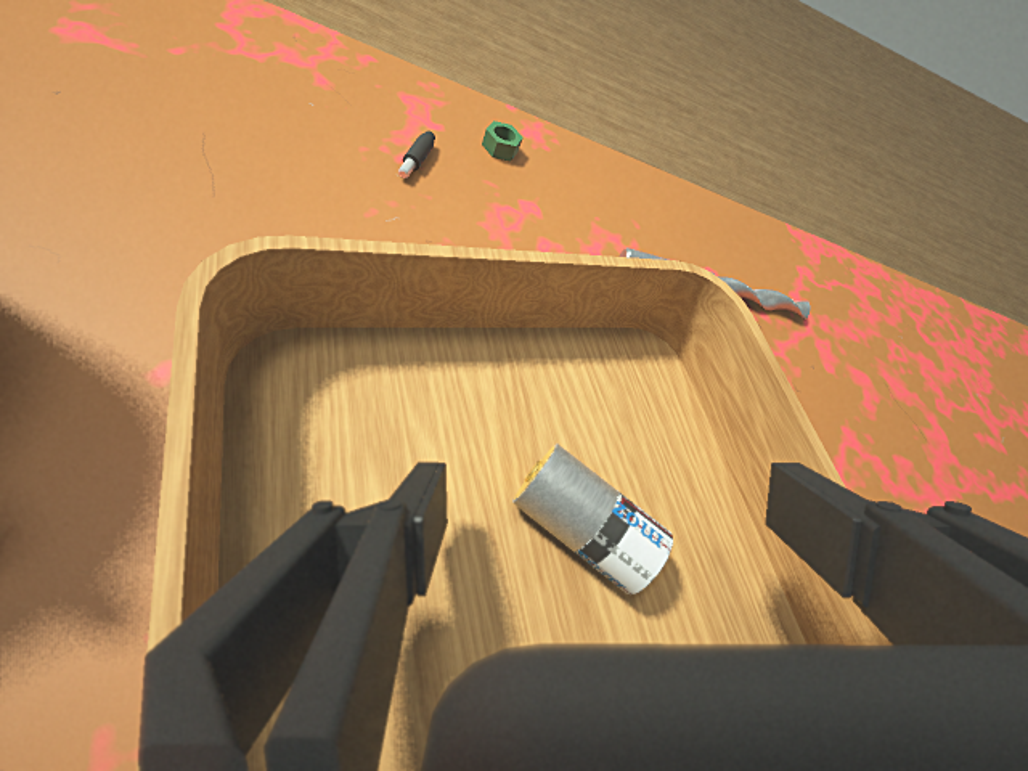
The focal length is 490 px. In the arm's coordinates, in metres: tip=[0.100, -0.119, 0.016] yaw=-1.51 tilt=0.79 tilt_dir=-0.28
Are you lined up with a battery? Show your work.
Battery: at (595, 521)
Going straight down, the gripper lands at: (585, 507)
Gap right in the picture ≈ 0.003 m
Gap up in the picture ≈ -0.004 m
Picture right, in the arm's axes = (cos(yaw), sin(yaw)) = (cos(-1.51), sin(-1.51)) = (0.061, -0.998)
Picture up, in the arm's axes = (-sin(yaw), cos(yaw)) = (0.998, 0.061)
Move = gap right · picture right + gap up · picture up = 0.003 · (0.061, -0.998) + (-0.004) · (0.998, 0.061) = (-0.004, -0.003) m
New position = tip + move = (0.100, -0.119) + (-0.004, -0.003) = (0.096, -0.122) m
Length of the move = √((-0.004)² + (-0.003)²) = 0.005 m
Lined up (within 0.02 m)? 0.005 < 0.02, so yes
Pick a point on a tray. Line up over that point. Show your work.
Tray: at (487, 397)
Going straight down, the gripper lands at: (585, 507)
Gap right in the picture ≈ -0.028 m
Gap up in the picture ≈ 0.050 m
Picture right, in the arm's axes = (cos(yaw), sin(yaw)) = (cos(-1.51), sin(-1.51)) = (0.061, -0.998)
Picture up, in the arm's axes = (-sin(yaw), cos(yaw)) = (0.998, 0.061)
Move = gap right · picture right + gap up · picture up = -0.028 · (0.061, -0.998) + 0.050 · (0.998, 0.061) = (0.048, 0.031) m
New position = tip + move = (0.100, -0.119) + (0.048, 0.031) = (0.148, -0.088) m
Length of the move = √(0.048² + 0.031²) = 0.057 m
Lined up to begin with (within 0.02 m)? 0.057 ≥ 0.02, so no
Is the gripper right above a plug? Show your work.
Plug: at (416, 153)
Going straight down, the gripper lands at: (585, 507)
Gap right in the picture ≈ -0.071 m
Gap up in the picture ≈ 0.180 m
Picture right, in the arm's axes = (cos(yaw), sin(yaw)) = (cos(-1.51), sin(-1.51)) = (0.061, -0.998)
Picture up, in the arm's axes = (-sin(yaw), cos(yaw)) = (0.998, 0.061)
Move = gap right · picture right + gap up · picture up = -0.071 · (0.061, -0.998) + 0.180 · (0.998, 0.061) = (0.175, 0.082) m
New position = tip + move = (0.100, -0.119) + (0.175, 0.082) = (0.275, -0.037) m
Length of the move = √(0.175² + 0.082²) = 0.193 m
Lined up (within 0.02 m)? 0.193 ≥ 0.02, so no
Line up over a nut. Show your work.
Nut: at (501, 146)
Going straight down, the gripper lands at: (585, 507)
Gap right in the picture ≈ -0.026 m
Gap up in the picture ≈ 0.209 m
Picture right, in the arm's axes = (cos(yaw), sin(yaw)) = (cos(-1.51), sin(-1.51)) = (0.061, -0.998)
Picture up, in the arm's axes = (-sin(yaw), cos(yaw)) = (0.998, 0.061)
Move = gap right · picture right + gap up · picture up = -0.026 · (0.061, -0.998) + 0.209 · (0.998, 0.061) = (0.207, 0.039) m
New position = tip + move = (0.100, -0.119) + (0.207, 0.039) = (0.307, -0.080) m
Length of the move = √(0.207² + 0.039²) = 0.211 m
Lined up to begin with (within 0.02 m)? 0.211 ≥ 0.02, so no
